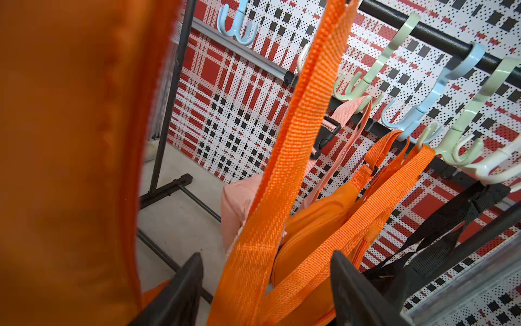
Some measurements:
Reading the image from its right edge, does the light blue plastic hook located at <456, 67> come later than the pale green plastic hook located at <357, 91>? no
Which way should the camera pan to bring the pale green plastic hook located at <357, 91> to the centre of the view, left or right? right
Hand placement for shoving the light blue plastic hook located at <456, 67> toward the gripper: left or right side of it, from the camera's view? right
